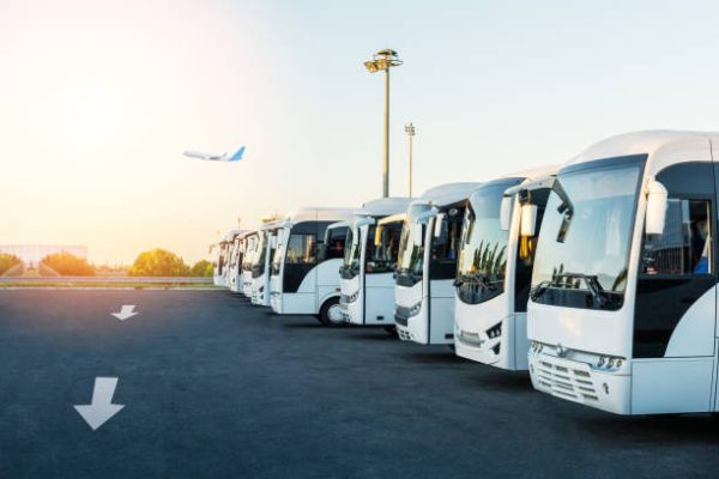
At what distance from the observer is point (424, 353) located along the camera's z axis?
1638 centimetres

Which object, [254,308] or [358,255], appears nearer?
[358,255]

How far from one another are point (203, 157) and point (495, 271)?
57.2 meters

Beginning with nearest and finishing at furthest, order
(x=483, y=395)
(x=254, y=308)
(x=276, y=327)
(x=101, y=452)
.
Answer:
(x=101, y=452), (x=483, y=395), (x=276, y=327), (x=254, y=308)

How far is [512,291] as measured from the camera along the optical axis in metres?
11.2

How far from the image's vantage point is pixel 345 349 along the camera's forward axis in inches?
674

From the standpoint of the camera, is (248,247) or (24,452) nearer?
(24,452)

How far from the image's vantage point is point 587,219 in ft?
28.0

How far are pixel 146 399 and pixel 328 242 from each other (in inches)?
481

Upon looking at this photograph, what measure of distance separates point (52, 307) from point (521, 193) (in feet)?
78.1

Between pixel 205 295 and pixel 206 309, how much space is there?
12.4 meters

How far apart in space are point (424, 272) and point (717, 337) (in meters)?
6.94

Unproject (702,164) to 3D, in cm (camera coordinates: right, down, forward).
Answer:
(328, -72, 821)

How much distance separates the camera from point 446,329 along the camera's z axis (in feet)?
46.8

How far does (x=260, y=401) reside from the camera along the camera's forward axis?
34.3ft

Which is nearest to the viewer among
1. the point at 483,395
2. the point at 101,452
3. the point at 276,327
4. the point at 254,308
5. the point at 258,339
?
the point at 101,452

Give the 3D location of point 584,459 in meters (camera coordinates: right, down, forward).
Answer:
(1.94, 1.89, 7.40)

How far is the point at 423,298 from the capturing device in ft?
47.4

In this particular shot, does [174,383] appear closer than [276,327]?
Yes

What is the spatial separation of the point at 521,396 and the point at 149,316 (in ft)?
55.4

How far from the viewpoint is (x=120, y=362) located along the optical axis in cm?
1440

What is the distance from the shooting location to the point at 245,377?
12.6 meters

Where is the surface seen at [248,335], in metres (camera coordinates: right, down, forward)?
(-2.55, 2.22, 19.78)
